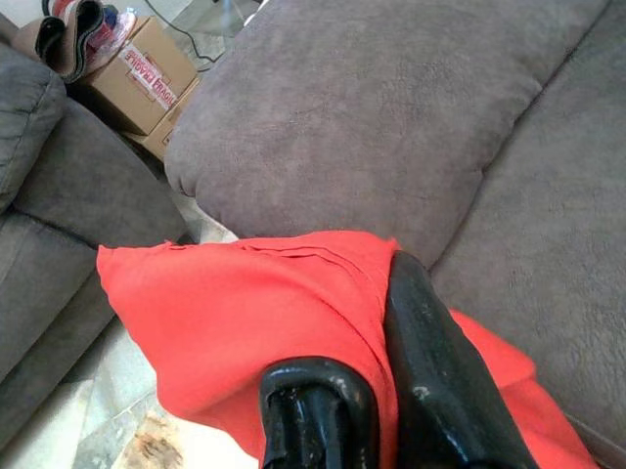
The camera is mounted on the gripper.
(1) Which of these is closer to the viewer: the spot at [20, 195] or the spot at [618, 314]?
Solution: The spot at [618, 314] is closer to the camera.
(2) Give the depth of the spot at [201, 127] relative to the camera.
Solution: It's 335 mm away.
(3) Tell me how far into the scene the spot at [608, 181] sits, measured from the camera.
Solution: Looks like 301 mm.
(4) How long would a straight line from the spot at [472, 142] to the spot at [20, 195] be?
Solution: That's roughly 787 mm.
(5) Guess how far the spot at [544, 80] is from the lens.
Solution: Estimated at 361 mm.
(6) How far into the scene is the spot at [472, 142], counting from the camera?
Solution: That's 317 mm.
